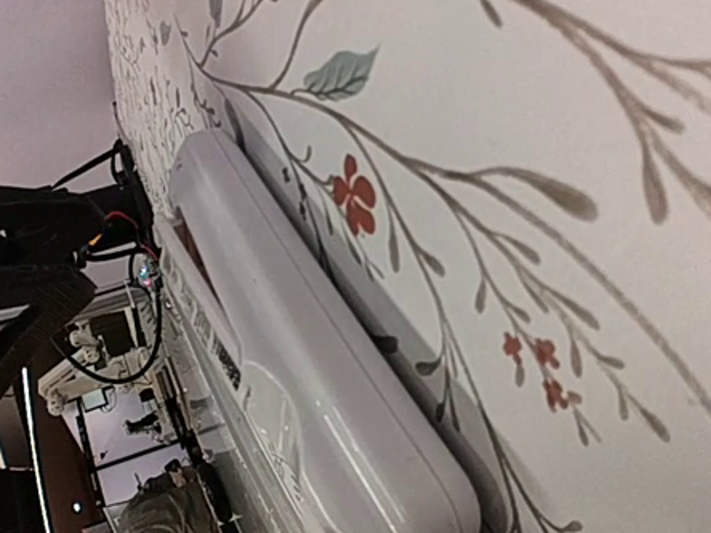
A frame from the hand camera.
Point (231, 176) is how far from the camera? Use centimetres.
13
What's the distance to point (261, 172) from the camera position? Use centimetres.
14
How far back from the lens is point (58, 388)? Use centimetres.
128
